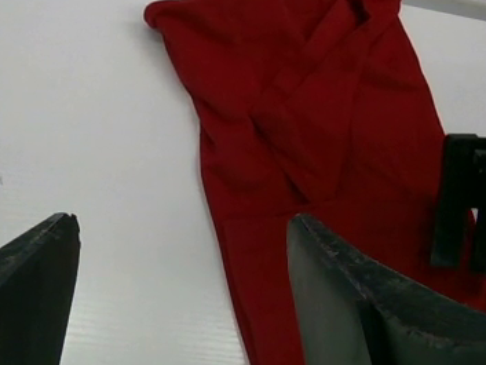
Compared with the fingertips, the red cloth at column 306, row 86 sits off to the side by 9.5 cm right.
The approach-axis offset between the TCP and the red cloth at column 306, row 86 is 26.4 cm.
